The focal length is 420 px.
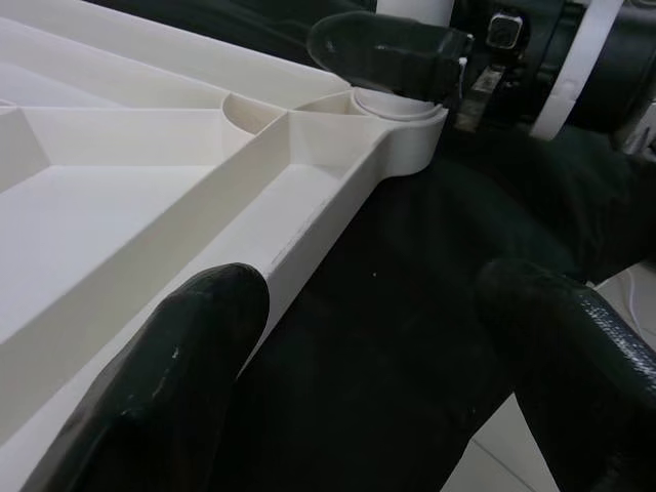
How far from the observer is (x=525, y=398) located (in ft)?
0.26

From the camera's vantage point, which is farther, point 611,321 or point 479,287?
point 479,287

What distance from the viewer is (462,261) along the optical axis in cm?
17.2

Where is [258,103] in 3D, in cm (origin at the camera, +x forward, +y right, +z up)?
(20.0, -3.5, 6.9)

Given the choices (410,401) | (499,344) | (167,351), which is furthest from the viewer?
(410,401)

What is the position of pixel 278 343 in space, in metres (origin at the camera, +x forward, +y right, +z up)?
(0.136, -0.017, -0.032)

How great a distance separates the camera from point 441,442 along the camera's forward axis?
0.394 feet

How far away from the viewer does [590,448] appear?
2.47 inches

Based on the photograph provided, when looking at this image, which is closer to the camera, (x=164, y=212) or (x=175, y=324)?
(x=175, y=324)

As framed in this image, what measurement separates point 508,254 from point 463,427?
8.3 cm

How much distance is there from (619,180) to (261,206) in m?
0.19

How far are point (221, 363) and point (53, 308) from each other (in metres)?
0.06

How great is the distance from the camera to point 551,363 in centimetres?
7.0

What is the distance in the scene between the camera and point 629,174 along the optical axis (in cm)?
22.9

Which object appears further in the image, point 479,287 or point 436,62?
point 436,62

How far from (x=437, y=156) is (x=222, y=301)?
17.9 cm

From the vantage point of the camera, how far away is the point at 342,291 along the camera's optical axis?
6.11 inches

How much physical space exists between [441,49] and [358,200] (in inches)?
2.63

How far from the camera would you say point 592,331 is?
6.5cm

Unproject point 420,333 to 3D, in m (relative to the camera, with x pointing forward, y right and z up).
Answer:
(0.143, 0.031, -0.030)

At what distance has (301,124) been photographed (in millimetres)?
192

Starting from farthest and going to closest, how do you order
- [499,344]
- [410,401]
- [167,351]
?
[410,401]
[499,344]
[167,351]
